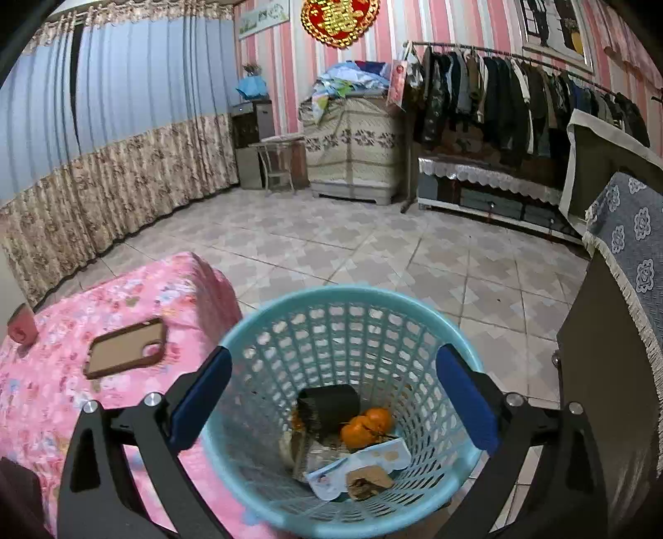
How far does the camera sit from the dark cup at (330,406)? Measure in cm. 30.7 cm
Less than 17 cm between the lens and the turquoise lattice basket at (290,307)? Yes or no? no
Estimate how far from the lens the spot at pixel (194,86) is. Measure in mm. 1897 mm
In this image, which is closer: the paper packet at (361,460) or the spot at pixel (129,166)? the paper packet at (361,460)
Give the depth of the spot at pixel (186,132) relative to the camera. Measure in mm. 2083 mm
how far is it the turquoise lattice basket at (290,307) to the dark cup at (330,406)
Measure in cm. 14.9 cm
